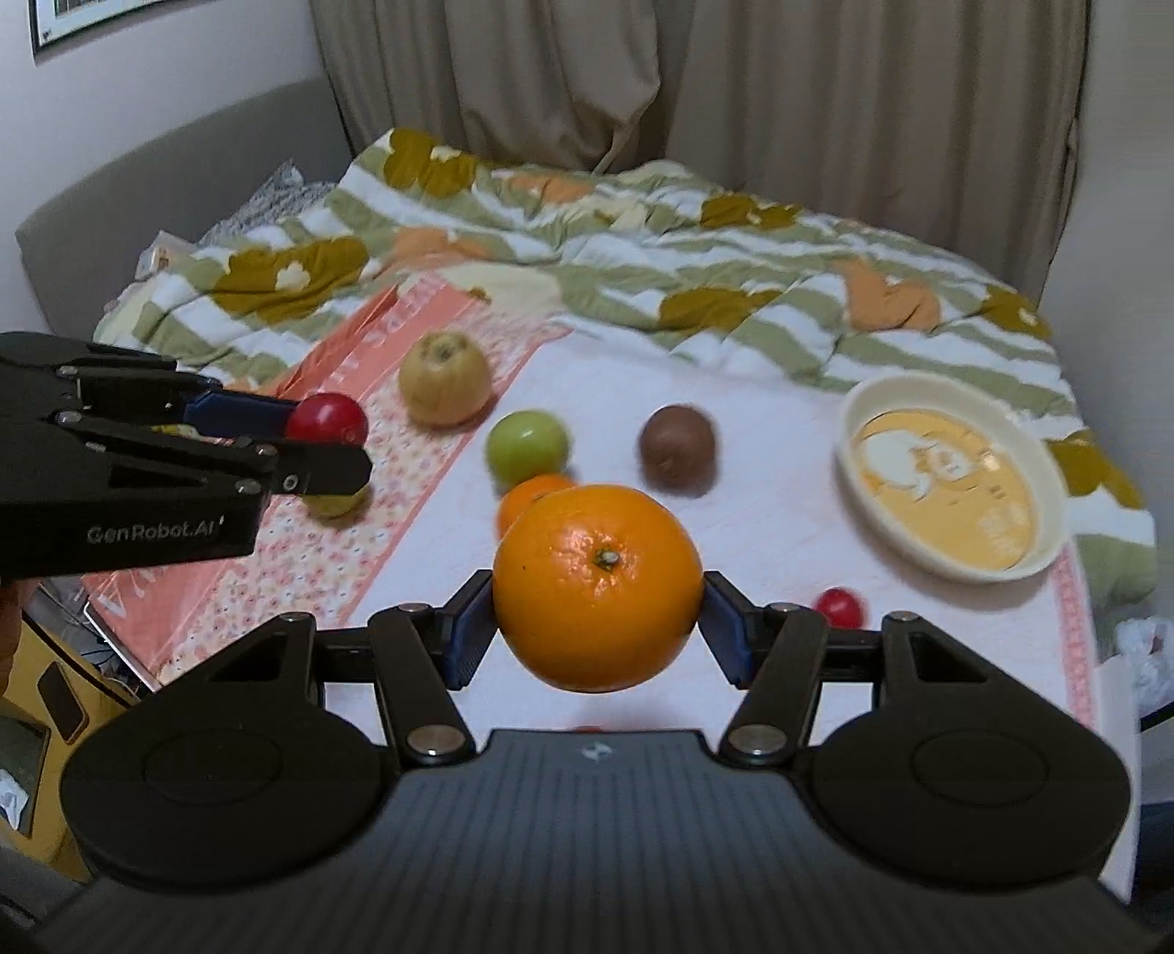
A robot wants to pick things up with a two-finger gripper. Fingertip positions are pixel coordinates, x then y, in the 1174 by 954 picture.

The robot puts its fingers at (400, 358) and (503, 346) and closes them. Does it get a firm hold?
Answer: No

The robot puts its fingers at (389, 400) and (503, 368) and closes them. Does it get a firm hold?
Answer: Yes

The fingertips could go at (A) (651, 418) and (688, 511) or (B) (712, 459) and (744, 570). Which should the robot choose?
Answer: A

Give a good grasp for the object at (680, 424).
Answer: [[621, 453], [731, 467]]

